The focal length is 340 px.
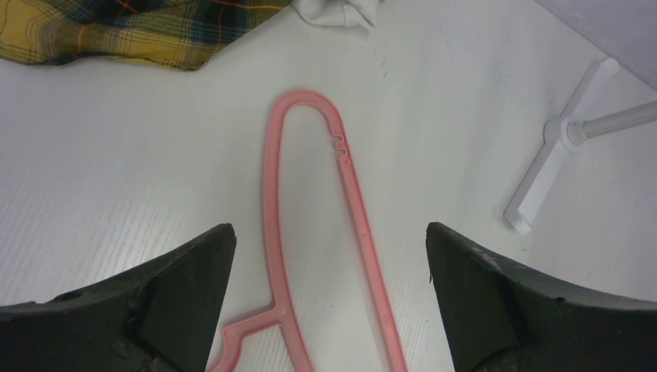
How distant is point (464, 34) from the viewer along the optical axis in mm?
457

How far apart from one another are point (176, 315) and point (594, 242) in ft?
1.984

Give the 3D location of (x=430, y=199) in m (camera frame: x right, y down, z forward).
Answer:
(0.115, 0.015, 0.399)

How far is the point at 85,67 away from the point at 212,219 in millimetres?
167

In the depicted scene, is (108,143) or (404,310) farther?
(404,310)

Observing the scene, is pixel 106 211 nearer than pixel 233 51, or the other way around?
pixel 106 211

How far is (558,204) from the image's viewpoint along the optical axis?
485mm

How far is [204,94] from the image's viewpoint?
0.316m

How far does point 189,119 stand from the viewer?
0.308 meters

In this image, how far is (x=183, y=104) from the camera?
0.307 m

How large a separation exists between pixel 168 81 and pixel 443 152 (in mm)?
313

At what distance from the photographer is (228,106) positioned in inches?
12.72

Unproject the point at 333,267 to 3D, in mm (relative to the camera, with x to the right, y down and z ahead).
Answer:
(0, 82, 342)

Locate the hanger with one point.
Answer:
(365, 233)

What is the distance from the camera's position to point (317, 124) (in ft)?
1.169

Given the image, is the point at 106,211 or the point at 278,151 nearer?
the point at 106,211

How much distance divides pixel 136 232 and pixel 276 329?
151mm

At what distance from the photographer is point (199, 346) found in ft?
0.357
